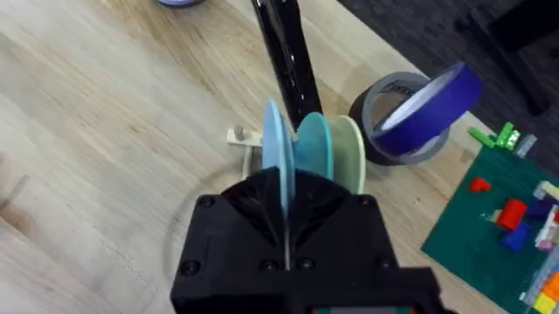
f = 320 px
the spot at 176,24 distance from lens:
35.0 centimeters
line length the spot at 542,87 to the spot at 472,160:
134.5 centimeters
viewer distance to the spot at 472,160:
37.2 centimeters
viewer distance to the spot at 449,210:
36.0 centimeters
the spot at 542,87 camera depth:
135.0 centimeters
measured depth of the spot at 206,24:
35.4 centimeters
